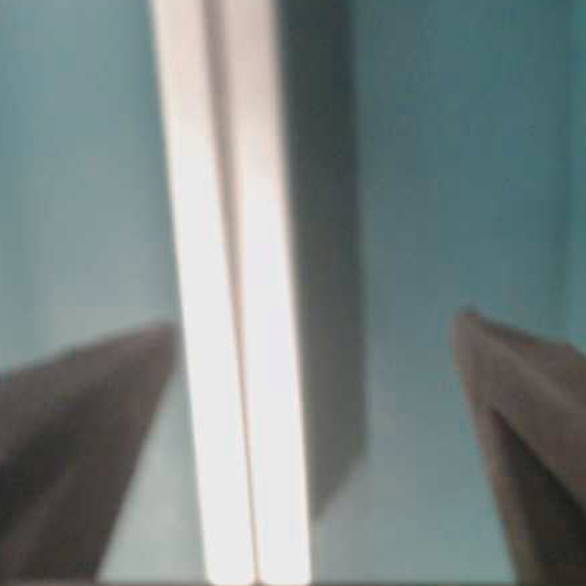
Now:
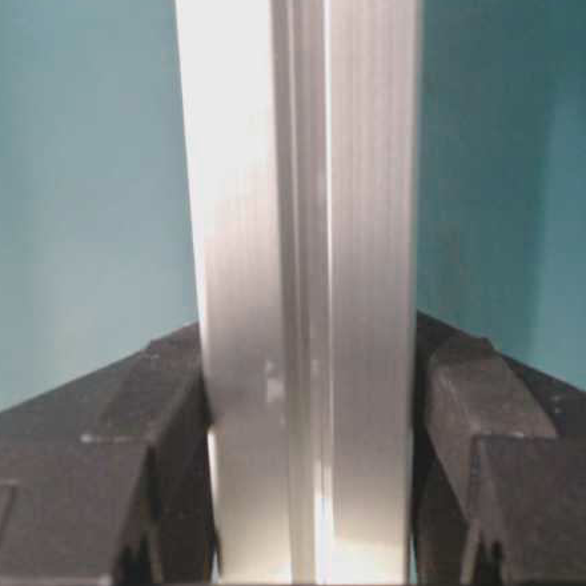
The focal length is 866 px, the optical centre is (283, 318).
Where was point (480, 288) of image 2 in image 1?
[403, 331]
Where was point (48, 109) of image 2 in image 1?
[45, 198]
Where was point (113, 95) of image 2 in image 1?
[97, 185]
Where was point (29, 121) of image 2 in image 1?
[30, 208]
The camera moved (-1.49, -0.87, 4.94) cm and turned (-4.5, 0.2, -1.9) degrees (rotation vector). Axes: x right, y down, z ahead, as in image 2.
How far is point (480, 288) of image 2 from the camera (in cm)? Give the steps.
Match in image 1: (403, 331)
Lens distortion: small
Without the rotation = (403, 331) rotated by (4.5, -0.2, 1.9) degrees = (401, 267)
Disparity in x = 401 - 480 = -79 px
Pixels from centre = 401 - 283 = 118 px
Depth = (focal length * move right - pixels from centre * move ahead) / disparity = (866 * (-1.49) - 118 * 4.94) / (-79) = (-1290.34 - 582.92) / (-79) = -1873.26 / (-79) = 23.7 cm
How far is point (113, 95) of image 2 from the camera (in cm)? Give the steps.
Match in image 1: (97, 185)
Lens distortion: small
Without the rotation = (97, 185) rotated by (4.5, -0.2, 1.9) degrees = (97, 108)
Disparity in x = 97 - 113 = -16 px
Pixels from centre = 97 - 283 = -186 px
Depth = (focal length * move right - pixels from centre * move ahead) / disparity = (866 * (-1.49) - (-186) * 4.94) / (-16) = (-1290.34 - (-918.84)) / (-16) = -371.5 / (-16) = 23.2 cm
